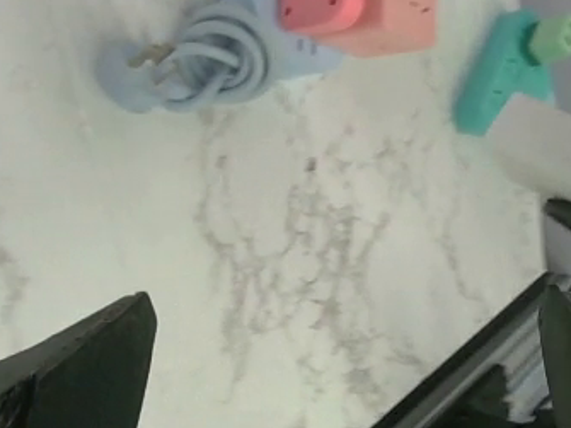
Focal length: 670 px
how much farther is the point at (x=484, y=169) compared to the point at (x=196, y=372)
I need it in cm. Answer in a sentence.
Depth difference is 23.8 cm.
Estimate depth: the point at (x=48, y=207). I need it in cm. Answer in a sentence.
It's roughly 35.3 cm from the lens.
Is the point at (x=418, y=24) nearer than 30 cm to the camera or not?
no
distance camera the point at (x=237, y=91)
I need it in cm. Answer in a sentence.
The depth is 39.4 cm.
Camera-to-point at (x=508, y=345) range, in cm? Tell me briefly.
Approximately 71.1 cm.
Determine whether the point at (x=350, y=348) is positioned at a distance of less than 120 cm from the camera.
yes
